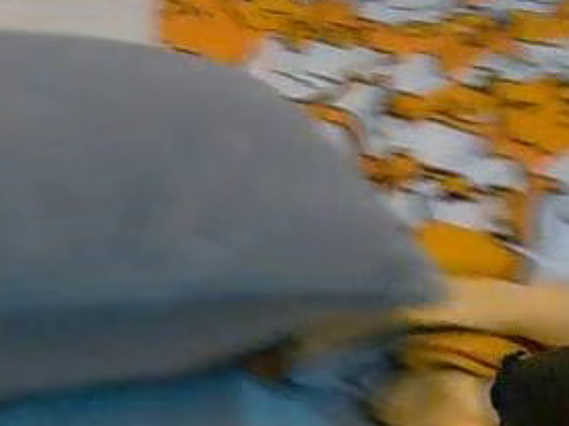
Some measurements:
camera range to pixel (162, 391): 38.3 centimeters
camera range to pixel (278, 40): 87.0 centimeters
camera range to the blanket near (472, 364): 36.7 centimeters
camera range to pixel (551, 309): 39.4 centimeters
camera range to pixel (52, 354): 31.0 centimeters
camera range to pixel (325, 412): 38.5 centimeters
